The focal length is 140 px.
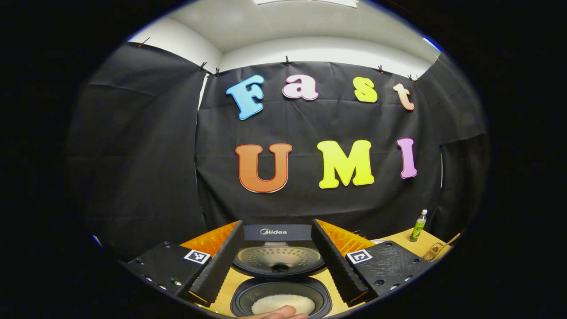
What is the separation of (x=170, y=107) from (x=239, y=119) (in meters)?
0.443

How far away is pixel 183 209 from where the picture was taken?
0.596 m

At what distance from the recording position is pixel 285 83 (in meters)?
0.789

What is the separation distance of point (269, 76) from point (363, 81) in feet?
2.220

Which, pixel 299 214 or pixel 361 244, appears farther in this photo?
pixel 299 214

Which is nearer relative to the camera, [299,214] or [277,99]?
[299,214]

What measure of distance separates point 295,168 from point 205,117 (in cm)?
67.6

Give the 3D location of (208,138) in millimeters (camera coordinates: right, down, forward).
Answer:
(-441, -151, 757)

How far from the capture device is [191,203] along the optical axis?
65.3 centimetres

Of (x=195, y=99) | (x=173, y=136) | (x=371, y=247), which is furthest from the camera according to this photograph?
(x=195, y=99)

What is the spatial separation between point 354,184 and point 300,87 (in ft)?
2.462

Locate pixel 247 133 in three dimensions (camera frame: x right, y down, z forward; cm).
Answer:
(-20.1, -18.4, 78.7)

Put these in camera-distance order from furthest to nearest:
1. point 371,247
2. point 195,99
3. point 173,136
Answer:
point 195,99
point 173,136
point 371,247

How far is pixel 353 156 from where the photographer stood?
0.755 m

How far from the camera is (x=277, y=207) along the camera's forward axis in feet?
2.398

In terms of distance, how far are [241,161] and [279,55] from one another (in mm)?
949

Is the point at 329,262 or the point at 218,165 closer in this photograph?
the point at 329,262

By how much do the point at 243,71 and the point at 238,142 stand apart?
60.6 centimetres

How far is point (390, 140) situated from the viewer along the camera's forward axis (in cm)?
71.3

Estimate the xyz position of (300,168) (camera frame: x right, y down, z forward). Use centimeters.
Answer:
(10.1, 4.7, 76.5)

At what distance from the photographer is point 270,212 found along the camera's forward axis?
2.378ft

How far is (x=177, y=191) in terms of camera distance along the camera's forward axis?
1.924ft

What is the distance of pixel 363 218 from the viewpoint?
27.31 inches
